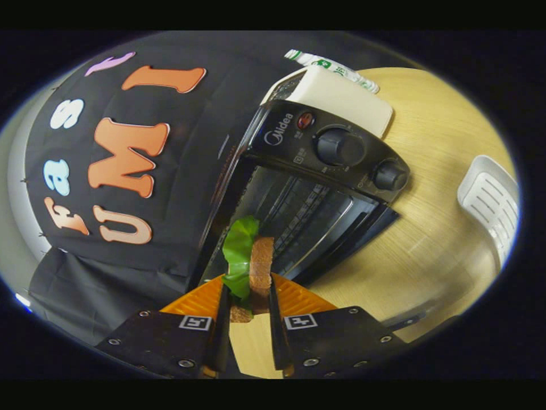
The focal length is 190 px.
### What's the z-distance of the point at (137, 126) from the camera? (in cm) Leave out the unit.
49.4

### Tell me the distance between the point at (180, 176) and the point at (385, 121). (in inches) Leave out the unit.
28.0

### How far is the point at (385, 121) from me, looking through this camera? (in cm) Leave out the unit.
21.2

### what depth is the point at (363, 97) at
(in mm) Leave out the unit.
192

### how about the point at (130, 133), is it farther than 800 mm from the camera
no

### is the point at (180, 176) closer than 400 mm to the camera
no

